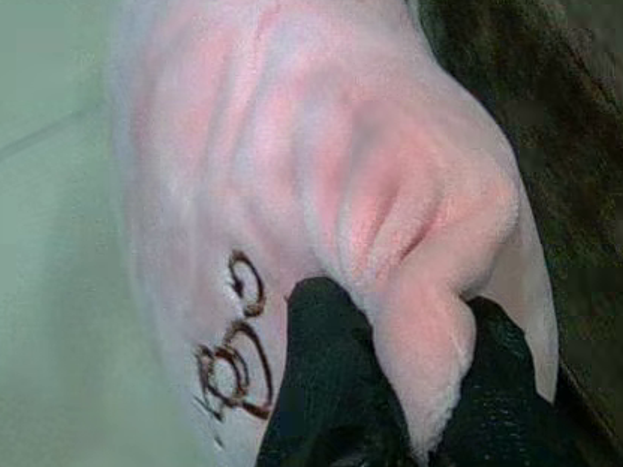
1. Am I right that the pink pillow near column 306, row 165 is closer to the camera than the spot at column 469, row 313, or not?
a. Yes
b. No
b. No
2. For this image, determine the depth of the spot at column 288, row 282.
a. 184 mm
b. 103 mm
b. 103 mm
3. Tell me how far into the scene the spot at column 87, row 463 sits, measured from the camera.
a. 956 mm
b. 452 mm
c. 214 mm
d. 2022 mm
b. 452 mm
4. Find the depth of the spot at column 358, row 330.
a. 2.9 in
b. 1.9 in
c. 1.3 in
a. 2.9 in
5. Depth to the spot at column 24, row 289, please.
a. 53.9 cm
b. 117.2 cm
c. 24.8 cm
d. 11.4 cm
a. 53.9 cm
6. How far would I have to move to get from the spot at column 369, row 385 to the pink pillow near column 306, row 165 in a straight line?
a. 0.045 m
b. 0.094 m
a. 0.045 m
